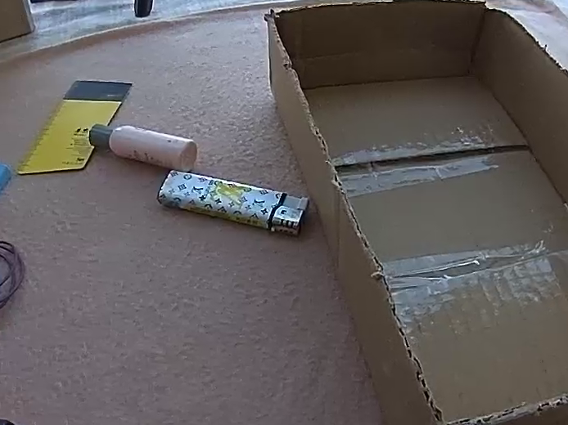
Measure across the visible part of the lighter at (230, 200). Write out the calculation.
Real size ≈ 8.0 cm
Edge pixels: (163, 184), (303, 218)
Size in the image = sqrt((303 - 163)^2 + (218 - 184)^2) = 144 px
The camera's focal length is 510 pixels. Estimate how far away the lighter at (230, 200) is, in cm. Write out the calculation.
Depth = focal length * real size / size in the image = 510 * 8.0 / 144 = 28.3 cm
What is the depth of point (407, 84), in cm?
32.4
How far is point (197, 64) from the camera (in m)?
0.358
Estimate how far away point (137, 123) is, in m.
0.326
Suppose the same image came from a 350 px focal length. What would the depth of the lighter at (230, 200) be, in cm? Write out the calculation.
Depth = focal length * real size / size in the image = 350 * 8.0 / 144 = 19.4 cm
